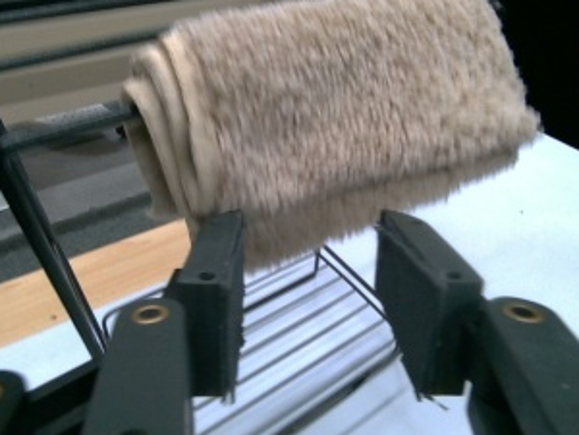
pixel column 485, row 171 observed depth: 5.6 inches
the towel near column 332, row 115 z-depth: 4.7 inches
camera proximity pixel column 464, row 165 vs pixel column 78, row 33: pixel column 464, row 165
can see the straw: false
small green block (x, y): not in frame
